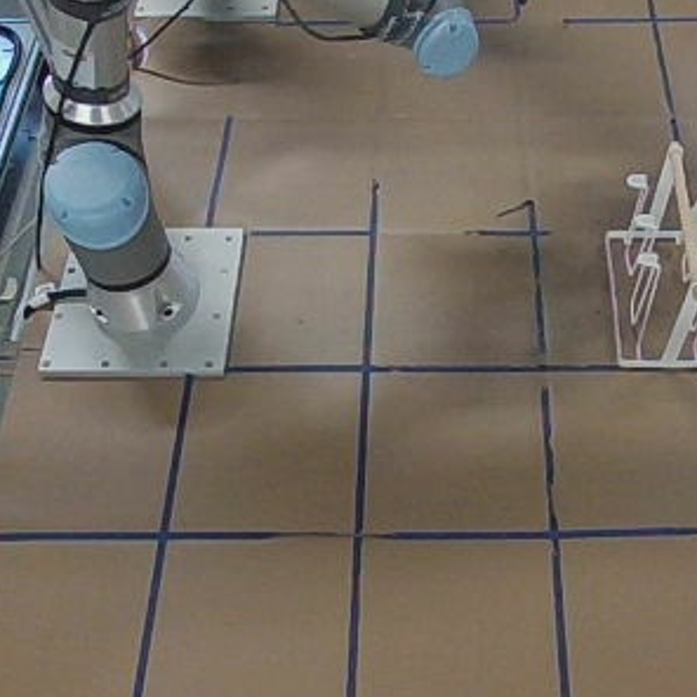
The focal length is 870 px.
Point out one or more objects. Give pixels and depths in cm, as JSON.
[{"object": "white wire cup rack", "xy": [665, 293], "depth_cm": 123.7}]
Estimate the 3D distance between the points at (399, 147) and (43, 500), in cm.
74.6
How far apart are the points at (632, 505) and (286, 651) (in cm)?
45.2
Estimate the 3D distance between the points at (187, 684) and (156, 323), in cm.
48.5
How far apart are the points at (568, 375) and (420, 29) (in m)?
0.473
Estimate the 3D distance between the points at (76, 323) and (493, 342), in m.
0.579
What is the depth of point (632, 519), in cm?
106.8
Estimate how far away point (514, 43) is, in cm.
150.5
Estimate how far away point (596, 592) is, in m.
1.024
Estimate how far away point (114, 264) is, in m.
1.079
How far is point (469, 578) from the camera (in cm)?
103.5
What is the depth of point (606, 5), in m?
1.559
